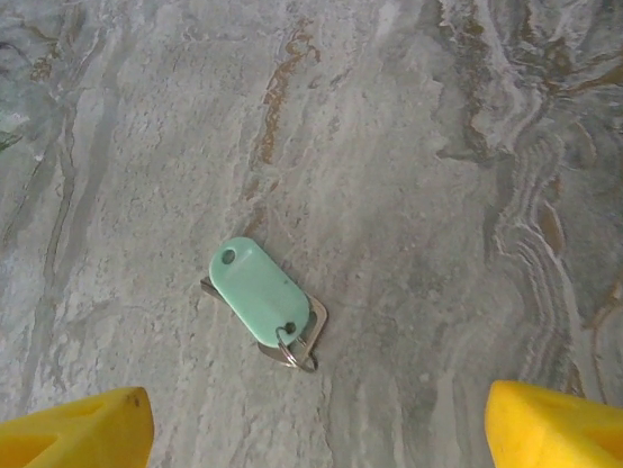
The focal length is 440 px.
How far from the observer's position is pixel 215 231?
17.5 centimetres

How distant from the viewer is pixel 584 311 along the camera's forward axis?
11.7 cm

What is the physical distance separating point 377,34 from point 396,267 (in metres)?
0.10

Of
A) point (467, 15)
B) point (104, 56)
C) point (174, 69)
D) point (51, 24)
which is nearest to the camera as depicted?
point (467, 15)

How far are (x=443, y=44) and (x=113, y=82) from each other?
172 mm

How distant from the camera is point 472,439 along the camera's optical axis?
117mm

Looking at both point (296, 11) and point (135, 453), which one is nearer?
point (135, 453)

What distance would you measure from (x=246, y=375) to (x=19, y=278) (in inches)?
5.44

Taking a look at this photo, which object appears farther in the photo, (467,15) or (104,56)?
(104,56)

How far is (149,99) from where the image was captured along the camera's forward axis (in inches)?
8.62

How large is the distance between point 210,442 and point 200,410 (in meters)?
0.01

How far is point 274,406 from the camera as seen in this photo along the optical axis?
0.464 ft

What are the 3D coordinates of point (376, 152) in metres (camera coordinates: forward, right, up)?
(0.158, 0.023, 0.029)

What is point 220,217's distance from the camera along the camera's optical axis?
0.578ft

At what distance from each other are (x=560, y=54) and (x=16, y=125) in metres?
0.28

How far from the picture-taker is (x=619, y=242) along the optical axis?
0.391 feet

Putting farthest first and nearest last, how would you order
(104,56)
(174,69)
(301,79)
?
(104,56), (174,69), (301,79)

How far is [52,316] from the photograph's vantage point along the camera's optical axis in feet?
0.64

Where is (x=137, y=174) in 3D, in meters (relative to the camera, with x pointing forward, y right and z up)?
(0.204, -0.080, 0.027)

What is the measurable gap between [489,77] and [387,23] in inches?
1.98

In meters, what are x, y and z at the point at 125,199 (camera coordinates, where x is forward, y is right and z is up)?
(0.201, -0.085, 0.016)

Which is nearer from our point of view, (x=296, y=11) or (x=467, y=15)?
(x=467, y=15)

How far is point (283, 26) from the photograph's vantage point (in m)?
0.20
